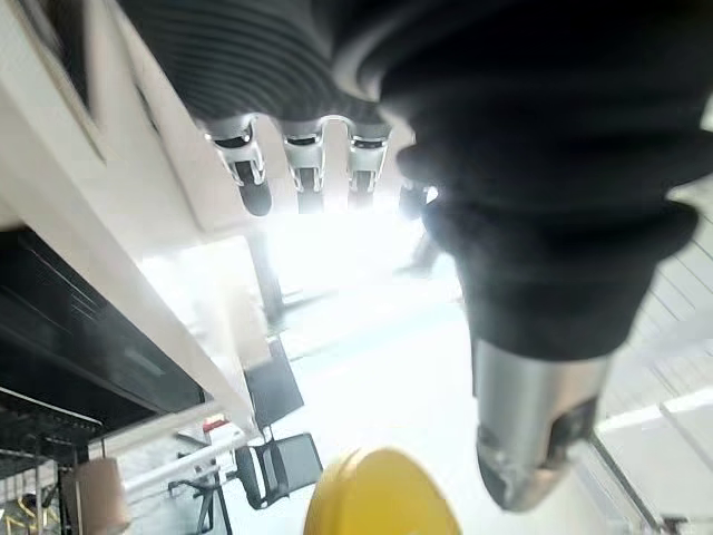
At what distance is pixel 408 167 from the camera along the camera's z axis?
0.231 ft

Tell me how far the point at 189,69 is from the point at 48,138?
6.52 inches

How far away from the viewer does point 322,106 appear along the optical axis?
0.089 metres

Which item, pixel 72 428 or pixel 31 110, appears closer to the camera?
pixel 31 110

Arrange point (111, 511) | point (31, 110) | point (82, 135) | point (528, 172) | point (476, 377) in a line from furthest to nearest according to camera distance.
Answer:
point (111, 511) > point (82, 135) > point (31, 110) > point (476, 377) > point (528, 172)

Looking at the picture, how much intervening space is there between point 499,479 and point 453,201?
0.069 m

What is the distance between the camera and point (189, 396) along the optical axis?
66.9 centimetres

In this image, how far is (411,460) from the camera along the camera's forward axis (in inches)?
13.04

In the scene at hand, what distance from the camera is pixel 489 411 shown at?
0.072 meters

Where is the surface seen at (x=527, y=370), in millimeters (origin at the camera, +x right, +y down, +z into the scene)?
(29, 14, 61)

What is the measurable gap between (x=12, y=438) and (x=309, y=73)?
0.732 metres

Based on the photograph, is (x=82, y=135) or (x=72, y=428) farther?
(x=72, y=428)

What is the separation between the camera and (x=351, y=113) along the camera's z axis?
97mm

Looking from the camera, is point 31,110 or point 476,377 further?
point 31,110

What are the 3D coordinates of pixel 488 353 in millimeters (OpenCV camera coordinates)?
(24, 12, 66)

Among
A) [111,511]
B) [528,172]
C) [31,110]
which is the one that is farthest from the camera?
[111,511]

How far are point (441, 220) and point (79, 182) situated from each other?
235mm

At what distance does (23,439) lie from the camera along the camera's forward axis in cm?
53.1

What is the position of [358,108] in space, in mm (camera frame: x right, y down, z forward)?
(-1, -49, 93)

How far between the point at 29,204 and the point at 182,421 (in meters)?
0.689

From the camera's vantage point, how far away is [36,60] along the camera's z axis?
158mm

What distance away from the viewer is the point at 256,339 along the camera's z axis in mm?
1032
